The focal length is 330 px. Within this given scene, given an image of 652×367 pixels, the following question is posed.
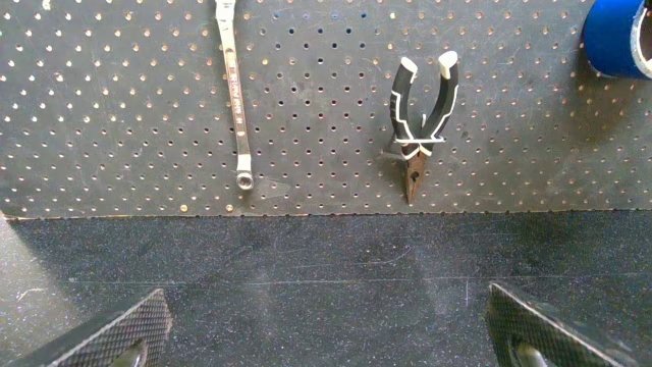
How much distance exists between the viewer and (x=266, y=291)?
0.290 m

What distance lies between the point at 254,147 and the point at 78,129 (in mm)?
177

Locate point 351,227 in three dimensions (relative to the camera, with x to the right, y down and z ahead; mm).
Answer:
(36, 47, 363)

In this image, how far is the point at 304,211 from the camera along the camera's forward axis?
38.2 cm

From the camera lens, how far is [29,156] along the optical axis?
13.54 inches

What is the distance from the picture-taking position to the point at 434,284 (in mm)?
294

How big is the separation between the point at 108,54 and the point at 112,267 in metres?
0.200

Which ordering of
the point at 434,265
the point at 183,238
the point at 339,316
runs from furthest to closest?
the point at 183,238 → the point at 434,265 → the point at 339,316

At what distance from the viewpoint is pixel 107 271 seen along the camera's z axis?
31.0cm

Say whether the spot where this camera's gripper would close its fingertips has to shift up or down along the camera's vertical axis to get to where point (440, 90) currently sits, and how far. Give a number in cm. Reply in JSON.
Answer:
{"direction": "up", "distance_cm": 12.0}

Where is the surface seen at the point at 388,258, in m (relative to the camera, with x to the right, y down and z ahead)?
(0.068, 0.072, 0.323)

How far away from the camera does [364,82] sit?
31.7cm

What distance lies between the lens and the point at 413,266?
1.029ft

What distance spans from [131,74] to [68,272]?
0.642 ft

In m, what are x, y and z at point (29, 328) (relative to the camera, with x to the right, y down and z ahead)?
(-0.229, 0.114, 0.259)

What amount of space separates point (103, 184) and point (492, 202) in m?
0.439

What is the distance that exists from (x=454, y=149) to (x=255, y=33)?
23.1 cm

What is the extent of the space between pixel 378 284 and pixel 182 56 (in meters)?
0.274

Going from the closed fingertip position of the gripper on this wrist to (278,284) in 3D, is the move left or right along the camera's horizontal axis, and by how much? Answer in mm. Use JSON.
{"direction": "left", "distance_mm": 37}

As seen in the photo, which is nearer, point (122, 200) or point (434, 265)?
point (434, 265)

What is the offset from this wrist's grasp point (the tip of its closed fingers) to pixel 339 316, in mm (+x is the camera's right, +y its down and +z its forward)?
(17, 71, 171)

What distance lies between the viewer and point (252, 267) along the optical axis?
0.314m

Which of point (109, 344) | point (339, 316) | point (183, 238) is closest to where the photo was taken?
point (109, 344)

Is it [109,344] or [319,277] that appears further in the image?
[319,277]

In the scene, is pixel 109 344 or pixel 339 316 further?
pixel 339 316

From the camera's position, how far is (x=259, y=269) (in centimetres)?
31.1

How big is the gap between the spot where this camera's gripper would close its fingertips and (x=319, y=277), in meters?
0.212
